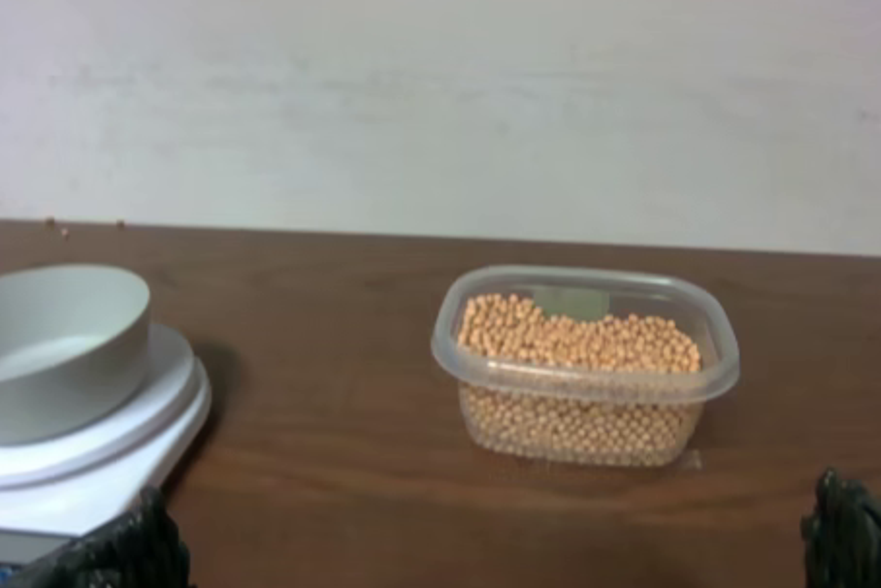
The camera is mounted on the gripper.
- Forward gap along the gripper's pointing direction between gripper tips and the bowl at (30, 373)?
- Approx. 0.167 metres.
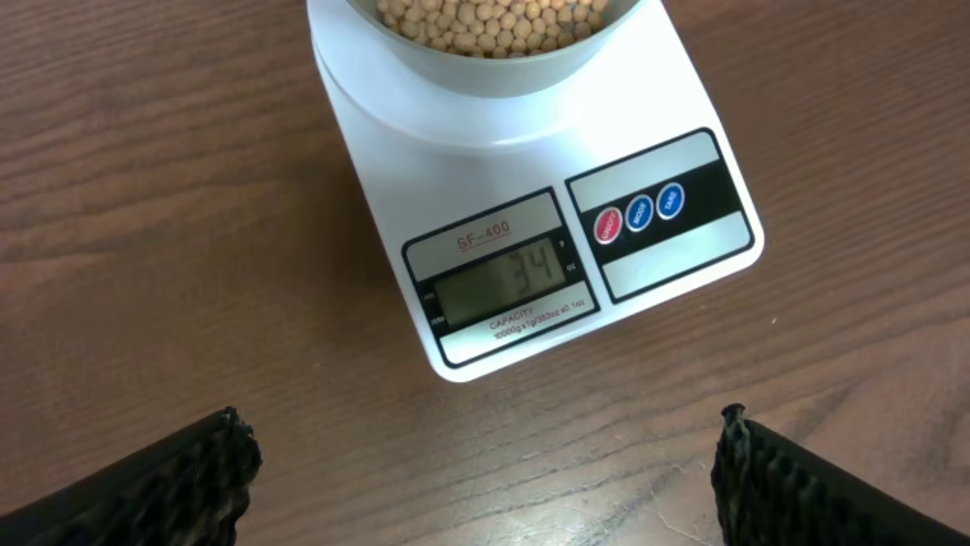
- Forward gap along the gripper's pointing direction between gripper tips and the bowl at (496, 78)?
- Approx. 0.114 metres.
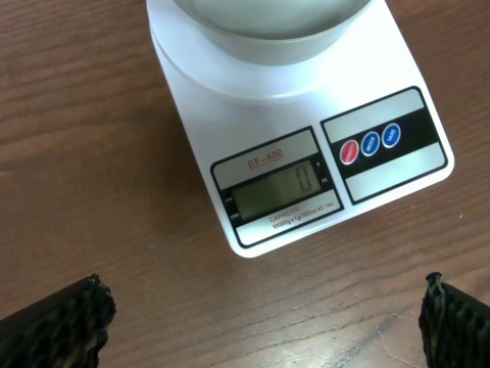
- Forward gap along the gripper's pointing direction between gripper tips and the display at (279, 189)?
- Approx. 0.109 metres.
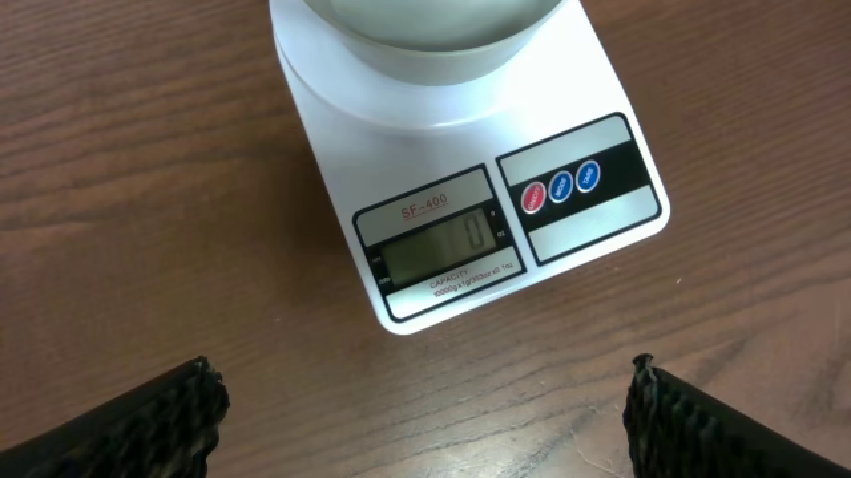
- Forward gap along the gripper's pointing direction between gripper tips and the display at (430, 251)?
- Approx. 0.108 metres.
